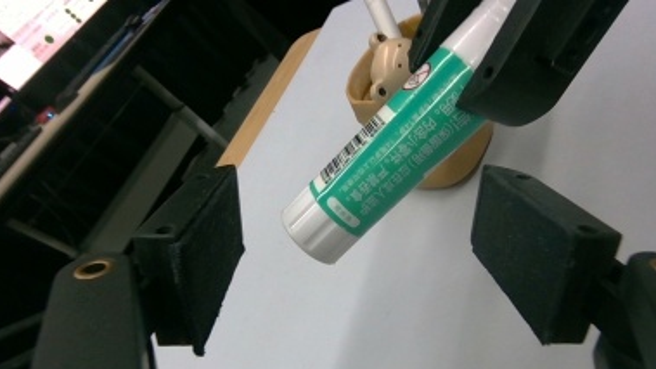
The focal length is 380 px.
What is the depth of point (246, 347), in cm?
26.8
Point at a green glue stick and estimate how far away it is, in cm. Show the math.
Position in the image: (419, 127)
Endpoints: (387, 104), (444, 159)
Span in the image = √((444 - 387)² + (159 - 104)²) = 79 px
Actual span ≈ 2.3 cm
Depth = focal length × actual span / span in the image = 380 × 2.3 / 79 = 11.1 cm
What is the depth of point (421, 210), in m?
0.247
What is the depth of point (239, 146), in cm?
50.6
